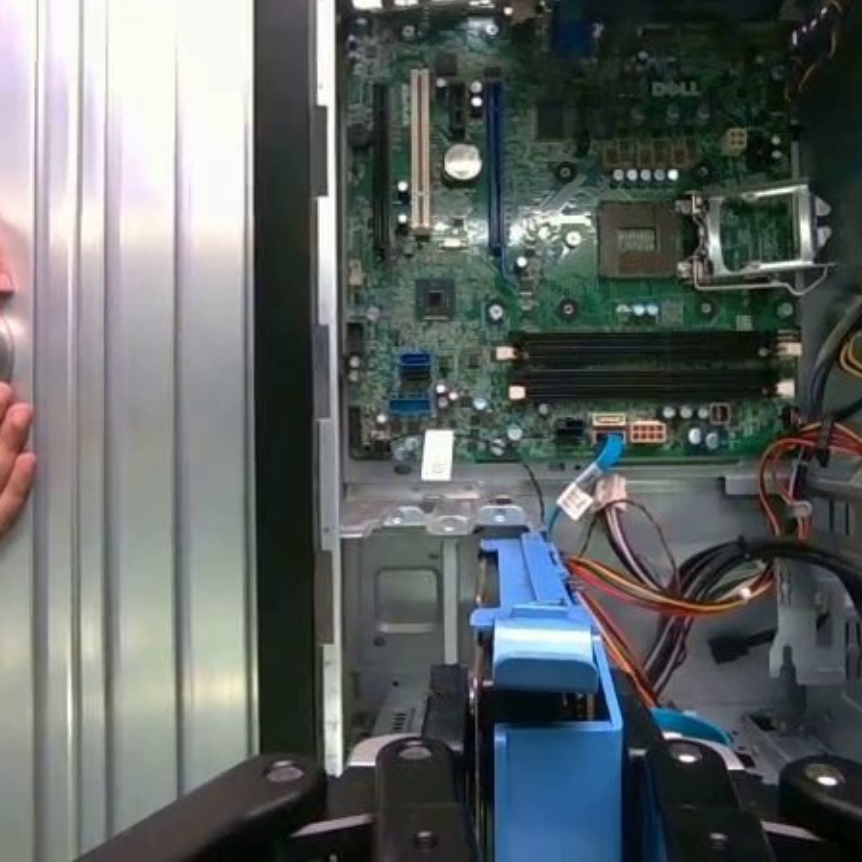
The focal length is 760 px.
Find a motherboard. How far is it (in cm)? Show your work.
Location: (566, 202)
Endpoints: (575, 22), (575, 456)
Apparent size = 456 - 22 = 434 px
Real size ≈ 22.9 cm
Depth = focal length * real size / apparent size = 760 * 22.9 / 434 = 40.1 cm
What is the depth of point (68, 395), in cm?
42.5
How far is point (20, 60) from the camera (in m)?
0.429
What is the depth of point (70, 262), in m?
0.427
